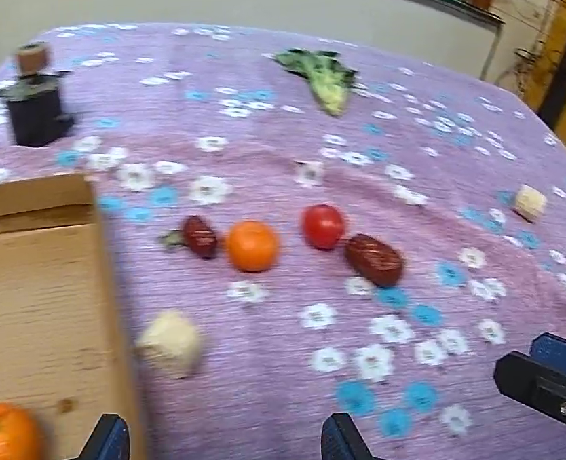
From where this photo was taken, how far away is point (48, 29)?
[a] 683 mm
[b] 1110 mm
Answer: [b] 1110 mm
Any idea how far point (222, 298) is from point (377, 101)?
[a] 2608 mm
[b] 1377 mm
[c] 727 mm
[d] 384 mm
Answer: [d] 384 mm
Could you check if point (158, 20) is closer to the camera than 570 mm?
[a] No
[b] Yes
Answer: [a] No
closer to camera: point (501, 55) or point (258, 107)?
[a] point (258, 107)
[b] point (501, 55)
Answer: [a] point (258, 107)
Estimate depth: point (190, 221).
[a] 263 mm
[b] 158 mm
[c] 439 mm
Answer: [a] 263 mm
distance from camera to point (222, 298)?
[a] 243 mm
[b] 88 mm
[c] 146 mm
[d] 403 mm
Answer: [a] 243 mm
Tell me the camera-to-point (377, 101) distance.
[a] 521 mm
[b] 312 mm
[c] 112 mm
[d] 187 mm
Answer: [a] 521 mm
